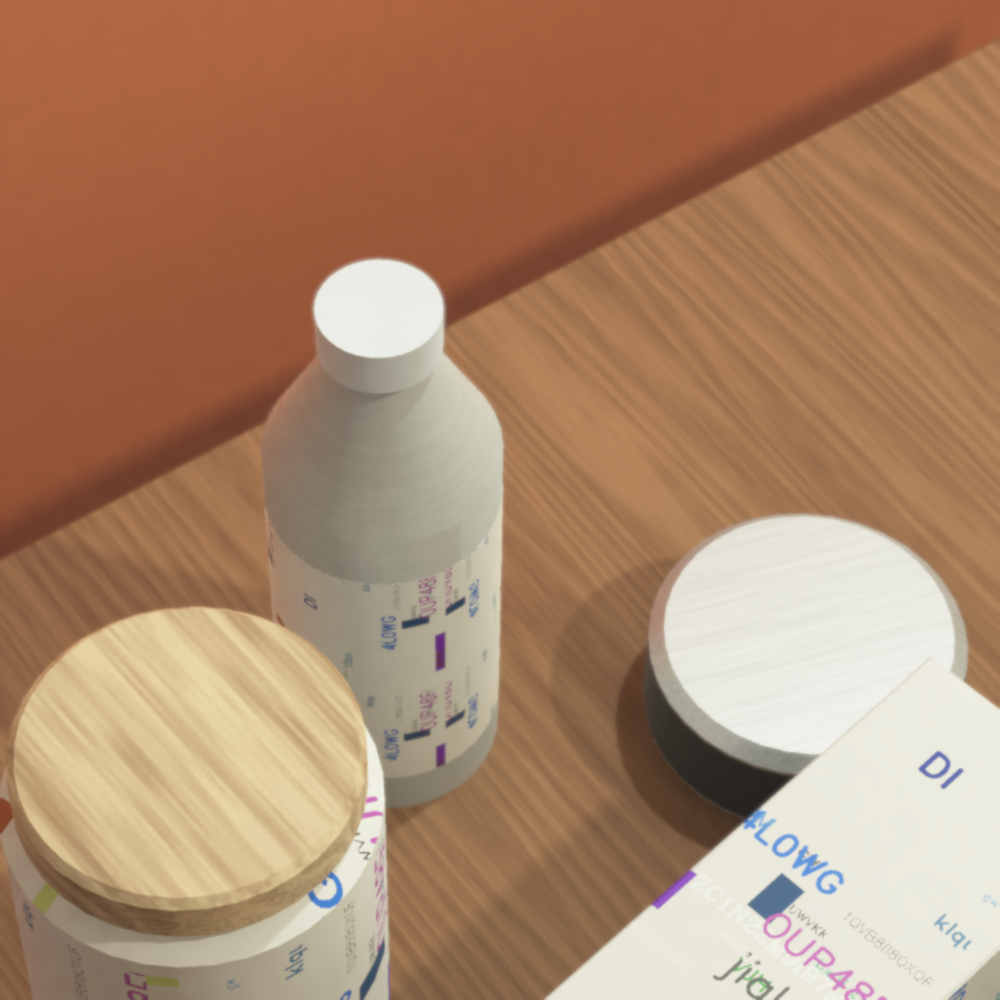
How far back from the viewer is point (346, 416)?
0.795 metres

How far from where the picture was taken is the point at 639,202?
1.335 metres

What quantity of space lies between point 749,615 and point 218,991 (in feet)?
0.714

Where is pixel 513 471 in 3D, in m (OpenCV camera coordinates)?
(0.004, -0.008, 0.972)

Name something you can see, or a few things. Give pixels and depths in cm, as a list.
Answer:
- bottle (392, 525): 80.7 cm
- can (785, 648): 89.3 cm

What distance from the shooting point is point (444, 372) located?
2.635 feet

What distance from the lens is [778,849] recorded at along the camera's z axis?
79.1cm

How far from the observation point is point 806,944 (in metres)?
0.775

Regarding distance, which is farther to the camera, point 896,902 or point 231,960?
point 896,902

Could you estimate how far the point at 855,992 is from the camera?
76.8cm

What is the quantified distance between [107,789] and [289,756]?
0.132ft

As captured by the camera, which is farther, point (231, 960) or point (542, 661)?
point (542, 661)

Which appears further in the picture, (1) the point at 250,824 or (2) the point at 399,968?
(2) the point at 399,968

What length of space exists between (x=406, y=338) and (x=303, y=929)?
0.139 meters

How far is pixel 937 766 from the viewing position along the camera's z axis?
0.805 m

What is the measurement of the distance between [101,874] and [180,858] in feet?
0.056

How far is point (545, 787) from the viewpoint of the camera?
90.7cm

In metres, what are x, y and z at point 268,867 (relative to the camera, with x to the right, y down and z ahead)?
(-0.049, 0.079, 0.723)
